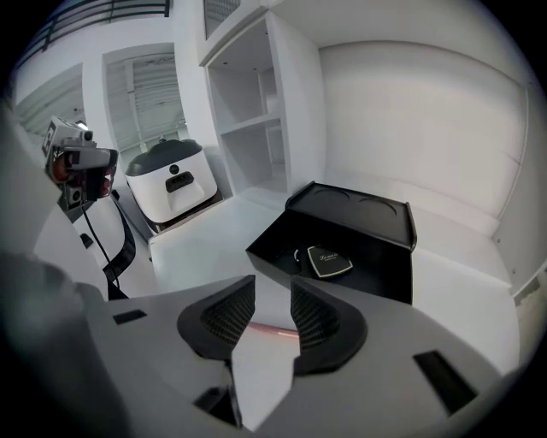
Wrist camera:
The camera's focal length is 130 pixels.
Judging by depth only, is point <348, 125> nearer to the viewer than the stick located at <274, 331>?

Nope.

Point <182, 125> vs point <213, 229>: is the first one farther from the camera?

Yep.

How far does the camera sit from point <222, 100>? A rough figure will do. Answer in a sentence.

It's roughly 33 cm from the lens.

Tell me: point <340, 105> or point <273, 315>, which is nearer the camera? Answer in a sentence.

It looks like point <273, 315> is nearer.

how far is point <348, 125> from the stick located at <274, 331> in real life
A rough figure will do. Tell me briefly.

Just about 53 cm.

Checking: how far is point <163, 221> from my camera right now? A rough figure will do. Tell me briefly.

Approximately 62 cm.

